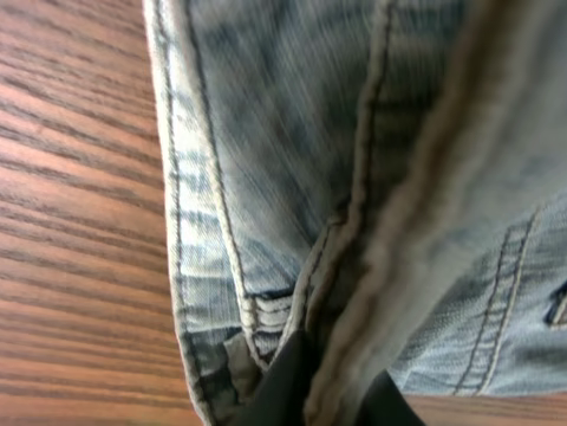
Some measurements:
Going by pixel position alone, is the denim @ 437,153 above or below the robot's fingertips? The denim @ 437,153 appears above the robot's fingertips in the shot.
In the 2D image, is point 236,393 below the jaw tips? Yes.
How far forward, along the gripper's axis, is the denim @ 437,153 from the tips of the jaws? About 1.7 cm, forward only.
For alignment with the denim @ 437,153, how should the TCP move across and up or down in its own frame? You'd move 2.6 cm right and 4.5 cm up.
